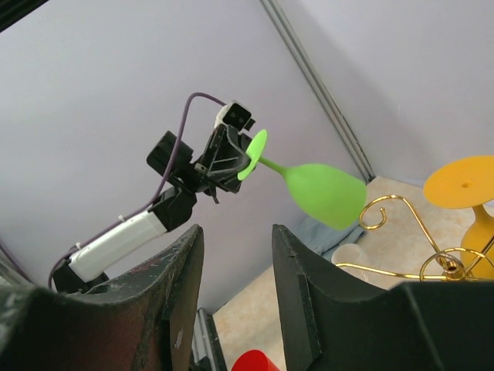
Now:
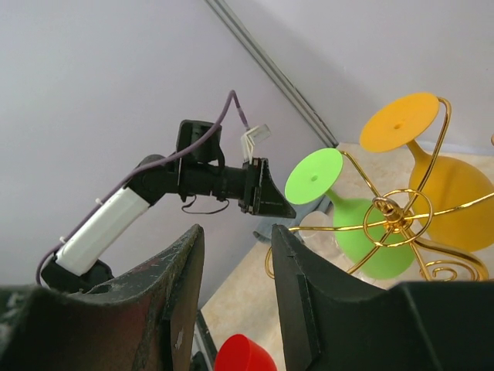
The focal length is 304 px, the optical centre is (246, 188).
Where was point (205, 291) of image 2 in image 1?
[217, 298]
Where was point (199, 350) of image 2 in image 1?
[206, 355]
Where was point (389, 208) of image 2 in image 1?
[451, 265]
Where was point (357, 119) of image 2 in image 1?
[401, 156]
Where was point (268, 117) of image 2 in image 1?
[310, 139]
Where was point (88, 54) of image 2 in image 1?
[154, 54]
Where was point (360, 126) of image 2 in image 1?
[402, 163]
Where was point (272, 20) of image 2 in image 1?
[333, 48]
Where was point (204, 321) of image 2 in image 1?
[215, 327]
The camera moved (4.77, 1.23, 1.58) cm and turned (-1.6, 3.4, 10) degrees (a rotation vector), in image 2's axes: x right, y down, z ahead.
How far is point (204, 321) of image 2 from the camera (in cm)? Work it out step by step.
Match in image 1: (215, 327)
Lens distortion: small
Corrected for the turn = (215, 327) rotated by (1.6, -3.4, -10) degrees = (221, 322)
Disparity in x = 221 − 204 = 17 px
Pixels from centre = 221 − 246 = -25 px
Depth = (focal length × move right − pixels from centre × move ahead) ÷ disparity = (304 × 4.77 − (-25) × 1.58) ÷ 17 = (1450.08 − (-39.5)) ÷ 17 = 1489.58 ÷ 17 = 87.6 cm
